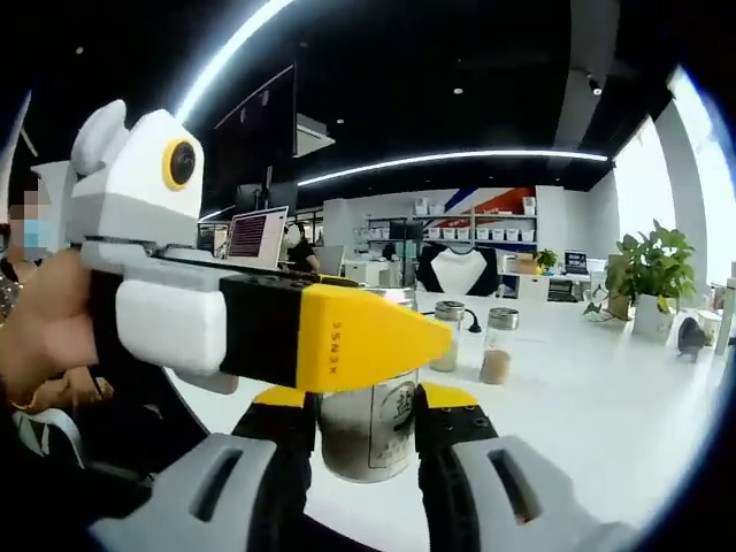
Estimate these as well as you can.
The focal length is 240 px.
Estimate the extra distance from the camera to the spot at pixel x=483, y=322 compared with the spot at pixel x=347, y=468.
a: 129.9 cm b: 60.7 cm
b
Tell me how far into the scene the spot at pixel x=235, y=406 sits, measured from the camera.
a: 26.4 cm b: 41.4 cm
a
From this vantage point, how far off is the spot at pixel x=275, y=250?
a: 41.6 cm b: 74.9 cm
b
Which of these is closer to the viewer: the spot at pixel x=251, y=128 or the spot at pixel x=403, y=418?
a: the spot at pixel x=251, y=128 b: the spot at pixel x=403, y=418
b
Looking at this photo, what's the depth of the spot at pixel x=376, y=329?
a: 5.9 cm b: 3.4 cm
a
